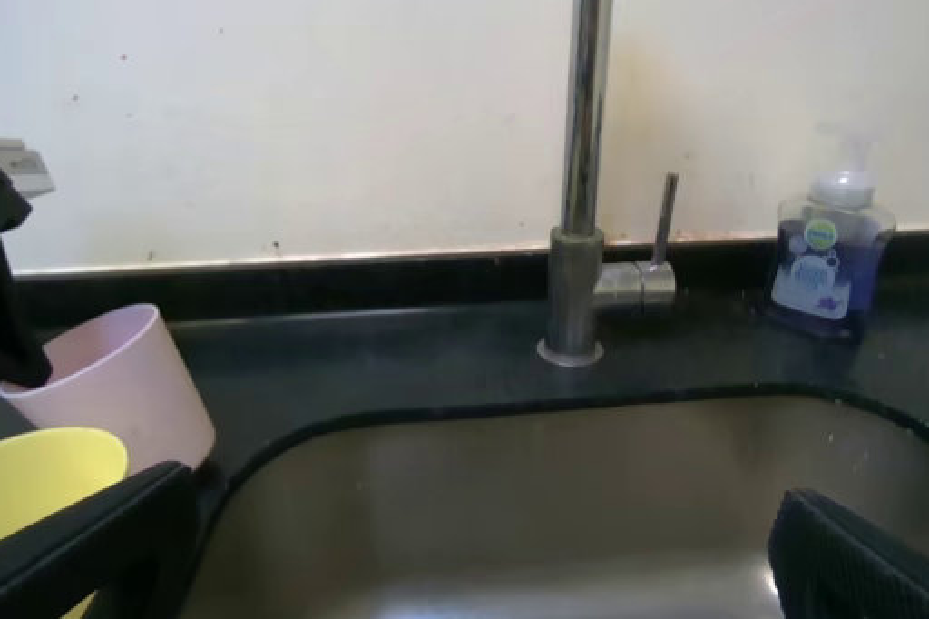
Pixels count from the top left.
Checking the soap bottle at pixel (831, 256) against the tap at pixel (583, 167), the one nearer my gripper is the tap.
